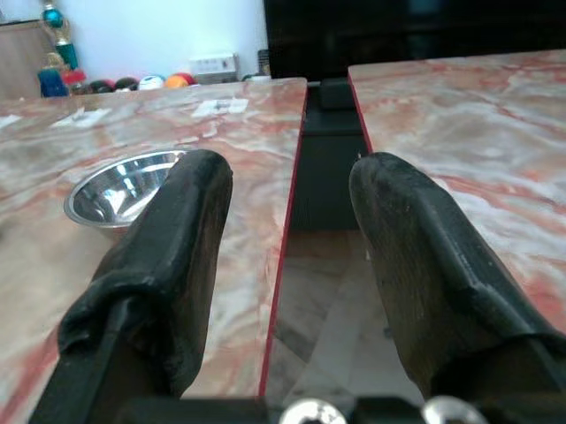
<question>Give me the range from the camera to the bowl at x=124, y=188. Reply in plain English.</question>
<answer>The depth of the bowl at x=124, y=188 is 0.357 m.</answer>
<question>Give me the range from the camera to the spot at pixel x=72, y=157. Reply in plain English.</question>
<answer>The depth of the spot at pixel x=72, y=157 is 0.529 m.</answer>
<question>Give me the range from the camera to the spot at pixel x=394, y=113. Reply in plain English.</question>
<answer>The depth of the spot at pixel x=394, y=113 is 0.517 m.</answer>
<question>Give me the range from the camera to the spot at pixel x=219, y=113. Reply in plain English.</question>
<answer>The depth of the spot at pixel x=219, y=113 is 0.643 m.</answer>
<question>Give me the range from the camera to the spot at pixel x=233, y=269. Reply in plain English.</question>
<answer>The depth of the spot at pixel x=233, y=269 is 0.284 m.</answer>
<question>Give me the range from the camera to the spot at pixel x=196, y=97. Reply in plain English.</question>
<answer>The depth of the spot at pixel x=196, y=97 is 0.756 m.</answer>
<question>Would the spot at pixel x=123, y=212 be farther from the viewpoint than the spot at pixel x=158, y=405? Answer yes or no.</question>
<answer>yes</answer>
